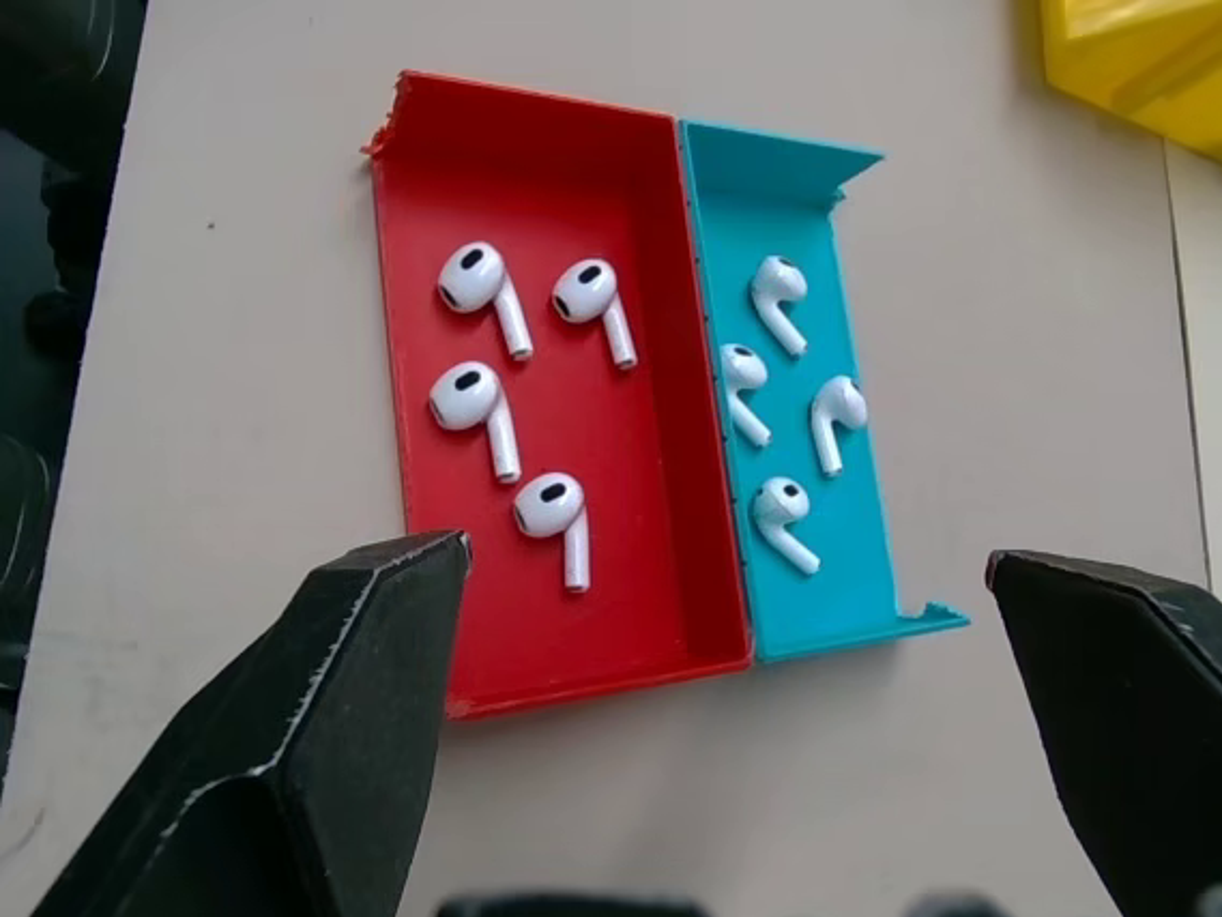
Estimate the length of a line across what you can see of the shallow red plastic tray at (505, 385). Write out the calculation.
True size ≈ 7.9 cm
Edges: (396, 401), (708, 356)
Size in pixels = sqrt((708 - 396)^2 + (401 - 356)^2) = 315 px
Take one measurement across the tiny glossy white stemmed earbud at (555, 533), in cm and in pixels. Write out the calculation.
True size ≈ 1.5 cm
Edges: (529, 536), (587, 530)
Size in pixels = sqrt((587 - 529)^2 + (536 - 530)^2) = 58 px
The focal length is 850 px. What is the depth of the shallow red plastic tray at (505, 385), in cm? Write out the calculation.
Depth = focal length * true size / size in pixels = 850 * 7.9 / 315 = 21.3 cm
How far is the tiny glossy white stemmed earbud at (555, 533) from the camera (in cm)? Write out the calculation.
Depth = focal length * true size / size in pixels = 850 * 1.5 / 58 = 22.0 cm
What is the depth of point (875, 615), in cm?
25.9
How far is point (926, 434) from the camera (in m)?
0.282
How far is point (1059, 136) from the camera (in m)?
0.349
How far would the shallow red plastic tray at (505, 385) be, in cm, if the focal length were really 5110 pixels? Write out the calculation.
Depth = focal length * true size / size in pixels = 5110 * 7.9 / 315 = 128.2 cm
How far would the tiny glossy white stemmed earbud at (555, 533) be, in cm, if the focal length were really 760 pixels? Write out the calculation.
Depth = focal length * true size / size in pixels = 760 * 1.5 / 58 = 19.7 cm
